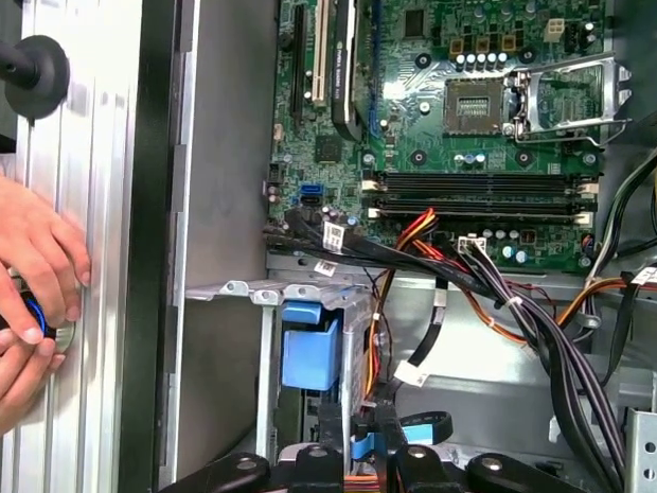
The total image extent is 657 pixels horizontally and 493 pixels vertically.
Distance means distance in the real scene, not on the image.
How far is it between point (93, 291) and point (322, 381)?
0.315m

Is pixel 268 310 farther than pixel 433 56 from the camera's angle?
No

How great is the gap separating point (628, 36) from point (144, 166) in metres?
0.307

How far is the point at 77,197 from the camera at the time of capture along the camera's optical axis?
41.5 cm

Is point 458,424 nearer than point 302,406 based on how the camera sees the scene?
No

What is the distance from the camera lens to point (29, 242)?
381 millimetres

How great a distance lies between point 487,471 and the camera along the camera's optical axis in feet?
0.326

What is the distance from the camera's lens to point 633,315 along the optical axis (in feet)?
0.729

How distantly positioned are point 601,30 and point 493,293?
0.676 feet

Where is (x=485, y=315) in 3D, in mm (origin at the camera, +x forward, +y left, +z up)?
(303, -114, -50)

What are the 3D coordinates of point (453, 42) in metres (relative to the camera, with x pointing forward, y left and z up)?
(0.309, -0.092, 0.150)

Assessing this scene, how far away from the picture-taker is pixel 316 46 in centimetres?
32.4

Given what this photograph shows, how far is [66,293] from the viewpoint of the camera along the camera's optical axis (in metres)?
0.387

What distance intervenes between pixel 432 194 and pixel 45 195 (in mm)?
381

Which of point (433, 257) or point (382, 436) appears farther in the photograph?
point (433, 257)

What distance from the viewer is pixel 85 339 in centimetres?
41.1

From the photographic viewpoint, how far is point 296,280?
0.347 meters

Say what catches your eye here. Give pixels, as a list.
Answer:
- blue wire (426, 426)
